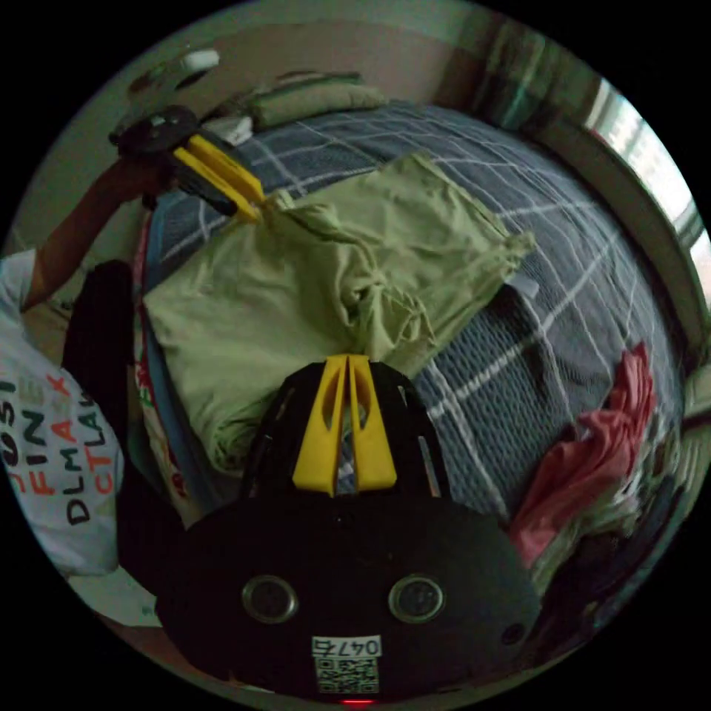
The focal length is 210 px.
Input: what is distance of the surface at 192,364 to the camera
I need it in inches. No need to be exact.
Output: 8 in
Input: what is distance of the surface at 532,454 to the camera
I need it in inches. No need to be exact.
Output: 9 in
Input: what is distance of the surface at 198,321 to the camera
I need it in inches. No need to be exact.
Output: 9 in
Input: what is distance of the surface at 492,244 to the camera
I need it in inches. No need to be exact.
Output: 12 in
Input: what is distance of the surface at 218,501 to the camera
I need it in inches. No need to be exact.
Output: 8 in
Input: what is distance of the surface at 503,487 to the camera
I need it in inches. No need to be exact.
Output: 8 in
